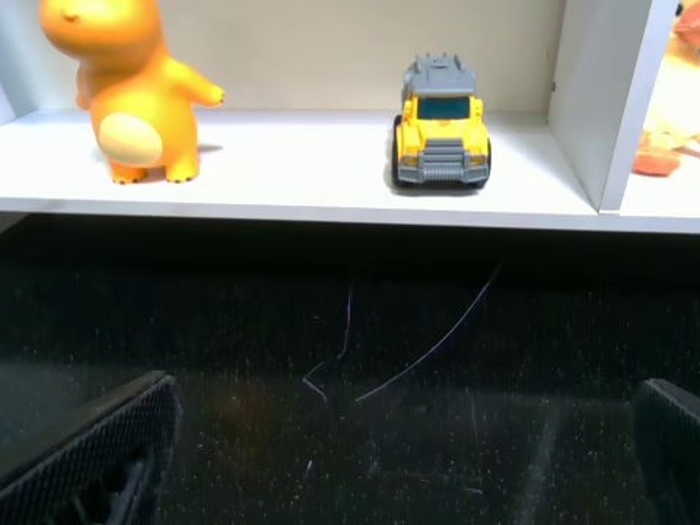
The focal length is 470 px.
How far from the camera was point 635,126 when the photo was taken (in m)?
0.252

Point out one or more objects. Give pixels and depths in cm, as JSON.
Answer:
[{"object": "yellow toy truck", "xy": [441, 124], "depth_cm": 28.4}]

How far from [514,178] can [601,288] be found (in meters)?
0.132

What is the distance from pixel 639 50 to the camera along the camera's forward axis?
233 millimetres

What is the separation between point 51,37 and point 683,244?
51.0 cm

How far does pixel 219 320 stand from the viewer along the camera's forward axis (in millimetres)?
366

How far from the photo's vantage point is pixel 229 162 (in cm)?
36.6

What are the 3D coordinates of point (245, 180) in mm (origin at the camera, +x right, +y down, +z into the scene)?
(-73, -58, 336)

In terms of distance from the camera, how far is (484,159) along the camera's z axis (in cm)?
28.3

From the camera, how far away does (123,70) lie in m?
0.290

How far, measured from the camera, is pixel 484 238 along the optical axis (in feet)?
1.468

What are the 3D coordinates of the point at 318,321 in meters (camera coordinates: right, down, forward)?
(-0.023, 0.044, 0.358)

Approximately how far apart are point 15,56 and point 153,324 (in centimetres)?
32.6

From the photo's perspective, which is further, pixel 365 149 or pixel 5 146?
pixel 5 146

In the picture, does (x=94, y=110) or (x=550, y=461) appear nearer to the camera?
(x=550, y=461)

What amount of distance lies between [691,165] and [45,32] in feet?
1.360

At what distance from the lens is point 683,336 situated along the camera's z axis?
0.322m

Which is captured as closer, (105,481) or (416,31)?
(105,481)
